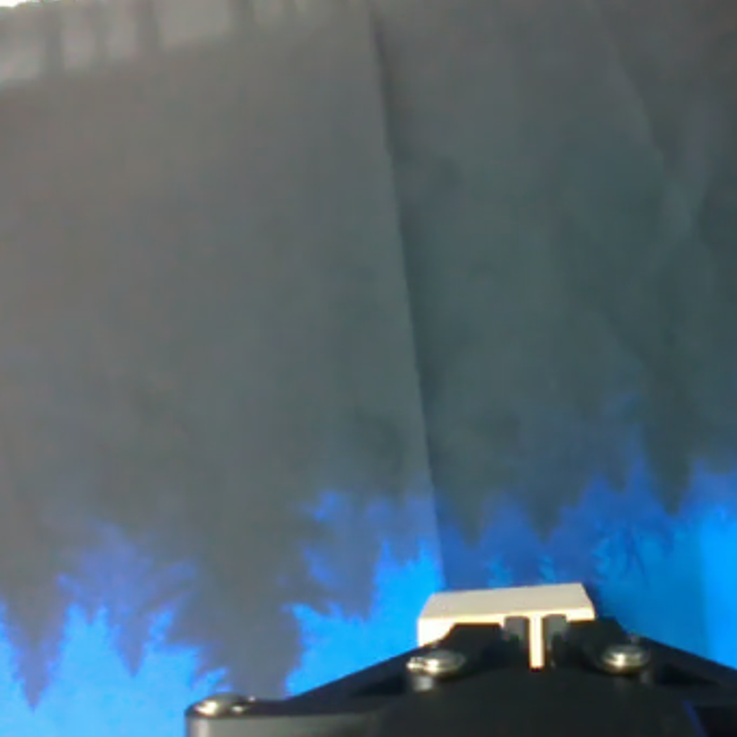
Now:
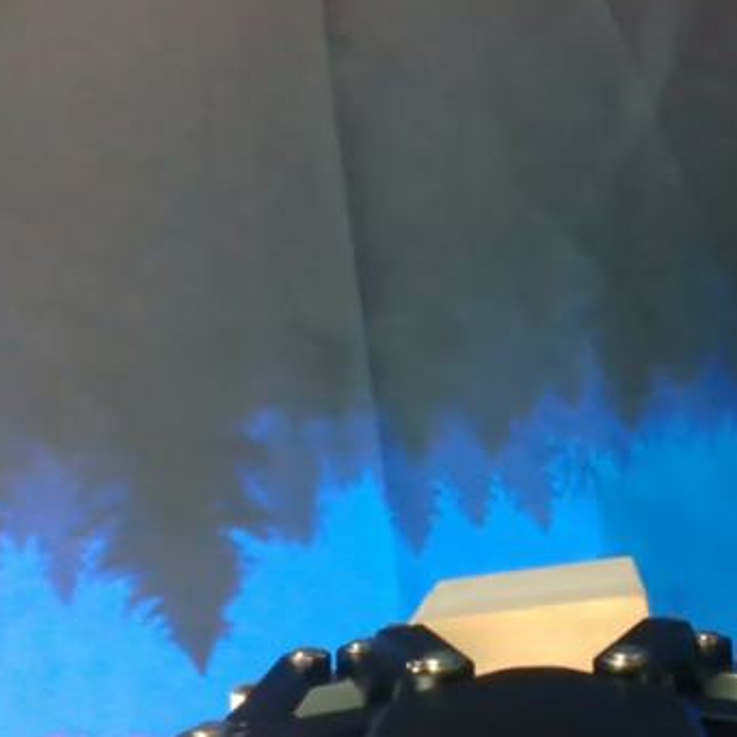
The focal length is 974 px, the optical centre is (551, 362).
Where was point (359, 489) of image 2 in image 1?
[417, 567]
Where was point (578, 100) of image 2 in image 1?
[626, 209]
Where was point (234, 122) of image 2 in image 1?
[307, 220]
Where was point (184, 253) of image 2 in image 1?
[257, 342]
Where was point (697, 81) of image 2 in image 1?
[734, 195]
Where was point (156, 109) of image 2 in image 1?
[234, 206]
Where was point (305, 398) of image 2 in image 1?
[367, 481]
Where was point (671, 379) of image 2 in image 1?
[709, 469]
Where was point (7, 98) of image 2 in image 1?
[92, 192]
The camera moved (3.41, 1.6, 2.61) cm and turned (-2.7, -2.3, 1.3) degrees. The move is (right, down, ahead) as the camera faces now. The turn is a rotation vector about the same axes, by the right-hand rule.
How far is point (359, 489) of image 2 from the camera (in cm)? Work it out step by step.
In image 1: (417, 567)
Lens distortion: small
Corrected for the turn = (417, 567) rotated by (2.7, 2.3, -1.3) degrees = (462, 521)
Disparity in x = 462 - 359 = 103 px
Pixels from centre = 462 - 551 = -89 px
Depth = (focal length * move right - pixels from centre * move ahead) / disparity = (974 * 3.41 - (-89) * 2.61) / 103 = (3321.34 - (-232.29)) / 103 = 3553.63 / 103 = 34.5 cm
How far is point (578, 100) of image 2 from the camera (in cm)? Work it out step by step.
In image 1: (626, 209)
Lens distortion: small
Corrected for the turn = (626, 209) rotated by (2.7, 2.3, -1.3) degrees = (662, 159)
Disparity in x = 662 - 578 = 84 px
Pixels from centre = 662 - 551 = 111 px
Depth = (focal length * move right - pixels from centre * move ahead) / disparity = (974 * 3.41 - 111 * 2.61) / 84 = (3321.34 - 289.71) / 84 = 3031.63 / 84 = 36.1 cm
